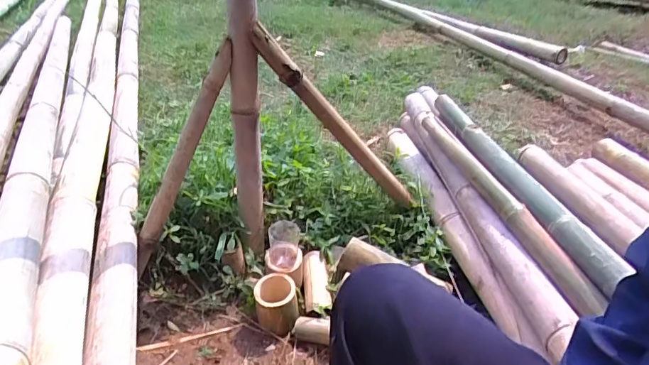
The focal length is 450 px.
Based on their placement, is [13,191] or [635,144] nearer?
[13,191]

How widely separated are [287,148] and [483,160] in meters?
0.500

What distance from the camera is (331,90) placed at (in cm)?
175.8

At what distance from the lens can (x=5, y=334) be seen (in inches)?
20.36

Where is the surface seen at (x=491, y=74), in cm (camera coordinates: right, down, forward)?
(68.6, -44.1, 184.2)

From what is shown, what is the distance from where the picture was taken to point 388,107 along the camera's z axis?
1660 mm

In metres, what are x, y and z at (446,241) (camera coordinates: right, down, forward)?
(0.274, 0.132, 1.011)

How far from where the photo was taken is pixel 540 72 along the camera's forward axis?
5.956 ft

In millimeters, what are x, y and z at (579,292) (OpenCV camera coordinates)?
(415, 180, 732)

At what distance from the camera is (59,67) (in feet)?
5.191

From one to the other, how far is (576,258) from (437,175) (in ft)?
1.342

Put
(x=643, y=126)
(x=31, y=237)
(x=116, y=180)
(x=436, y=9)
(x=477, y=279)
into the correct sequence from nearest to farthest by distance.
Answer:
(x=31, y=237)
(x=477, y=279)
(x=116, y=180)
(x=643, y=126)
(x=436, y=9)

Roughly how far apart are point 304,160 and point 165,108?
1.953ft

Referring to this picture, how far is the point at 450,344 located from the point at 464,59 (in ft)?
5.706

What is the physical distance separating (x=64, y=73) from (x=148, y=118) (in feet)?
1.349

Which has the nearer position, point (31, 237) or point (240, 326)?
point (31, 237)

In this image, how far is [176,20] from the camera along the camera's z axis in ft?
7.777

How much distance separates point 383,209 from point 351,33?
4.522ft

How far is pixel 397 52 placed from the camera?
6.769 ft

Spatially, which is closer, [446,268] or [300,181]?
[446,268]

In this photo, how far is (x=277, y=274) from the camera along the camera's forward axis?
90.1cm

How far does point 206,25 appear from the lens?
236.9cm

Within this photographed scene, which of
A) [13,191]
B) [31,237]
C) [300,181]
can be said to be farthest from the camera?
[300,181]
